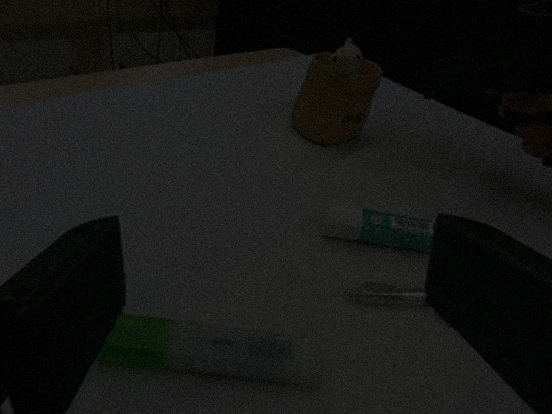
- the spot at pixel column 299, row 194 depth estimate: 0.34 m.
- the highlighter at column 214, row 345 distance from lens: 0.19 m.
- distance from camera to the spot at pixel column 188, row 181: 0.32 m.
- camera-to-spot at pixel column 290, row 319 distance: 0.23 m.
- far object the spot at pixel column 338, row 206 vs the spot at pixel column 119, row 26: The spot at pixel column 119, row 26.
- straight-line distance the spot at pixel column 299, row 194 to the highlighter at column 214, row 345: 0.17 m.
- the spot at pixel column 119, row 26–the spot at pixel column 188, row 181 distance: 1.59 m.
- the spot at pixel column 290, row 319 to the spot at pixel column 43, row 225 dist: 0.18 m.
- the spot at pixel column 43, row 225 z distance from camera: 0.25 m.
